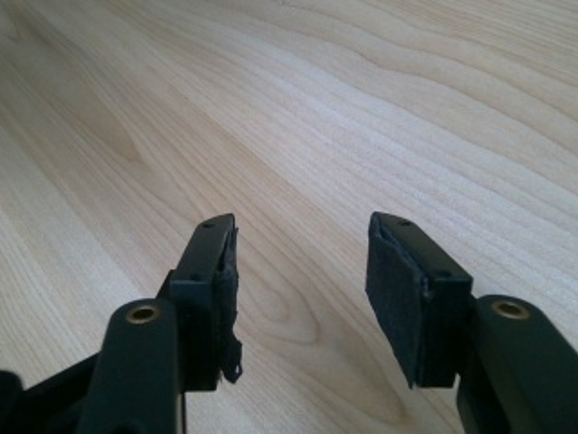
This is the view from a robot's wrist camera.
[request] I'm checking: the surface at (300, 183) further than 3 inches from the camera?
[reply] Yes.
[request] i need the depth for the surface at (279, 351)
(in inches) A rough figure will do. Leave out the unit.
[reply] 6
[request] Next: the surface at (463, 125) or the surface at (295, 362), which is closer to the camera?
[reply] surface at (295, 362)
